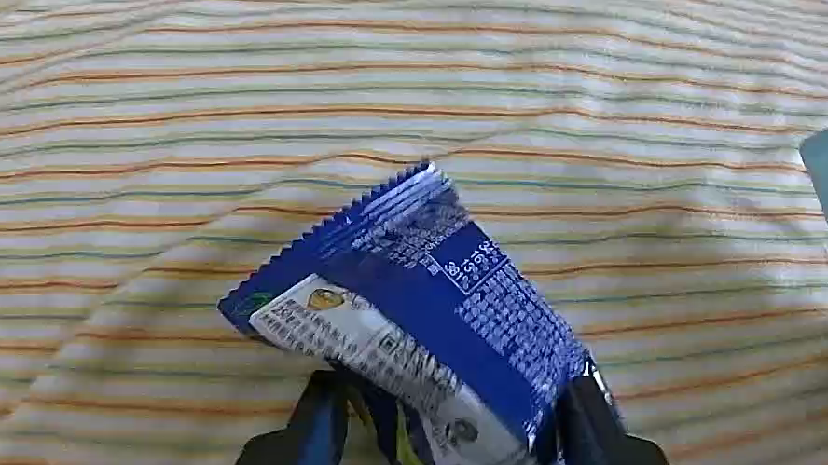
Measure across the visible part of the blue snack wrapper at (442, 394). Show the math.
Actual span ≈ 4.7 cm
Endpoints: (377, 445), (552, 310)
Span in pixels = √((552 - 377)² + (445 - 310)²) = 221 px
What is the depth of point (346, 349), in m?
0.108
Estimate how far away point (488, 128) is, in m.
0.165
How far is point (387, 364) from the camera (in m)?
0.107
